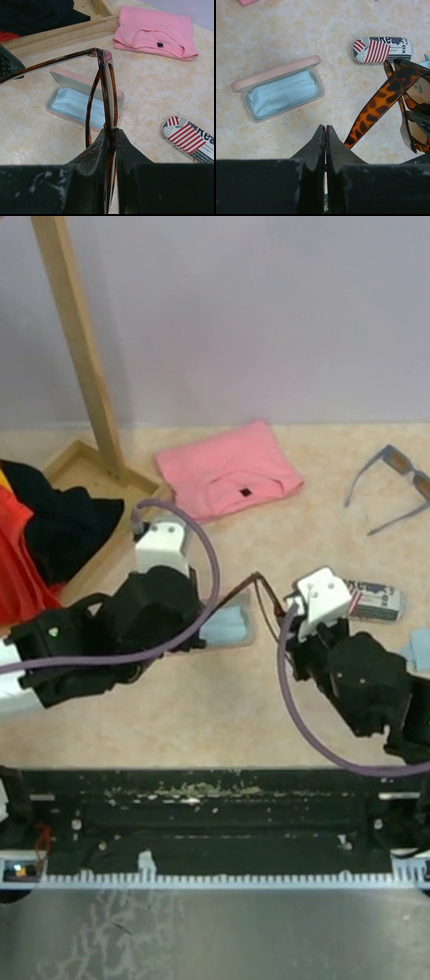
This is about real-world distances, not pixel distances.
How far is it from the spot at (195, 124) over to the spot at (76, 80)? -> 11.4 inches
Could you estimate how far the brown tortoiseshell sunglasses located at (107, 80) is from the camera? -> 4.5 inches
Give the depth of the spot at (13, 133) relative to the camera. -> 14.9 inches
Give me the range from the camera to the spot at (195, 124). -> 15.7 inches
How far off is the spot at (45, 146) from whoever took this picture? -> 14.5 inches
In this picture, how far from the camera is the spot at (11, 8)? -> 17.1 inches
